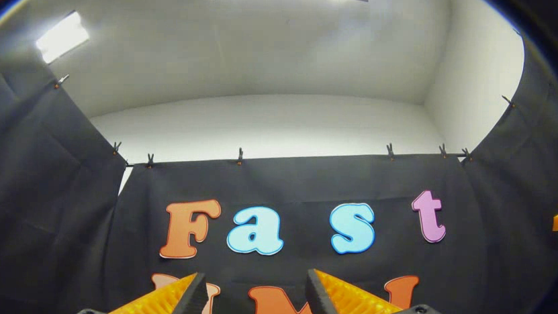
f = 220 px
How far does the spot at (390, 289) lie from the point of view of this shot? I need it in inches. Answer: 17.6
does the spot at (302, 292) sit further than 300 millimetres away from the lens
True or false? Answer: true
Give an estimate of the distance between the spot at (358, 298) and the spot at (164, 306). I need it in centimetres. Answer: 9.8
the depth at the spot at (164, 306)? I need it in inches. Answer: 2.7
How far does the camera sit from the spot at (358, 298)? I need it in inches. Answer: 3.1
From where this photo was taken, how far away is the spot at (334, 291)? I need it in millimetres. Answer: 90
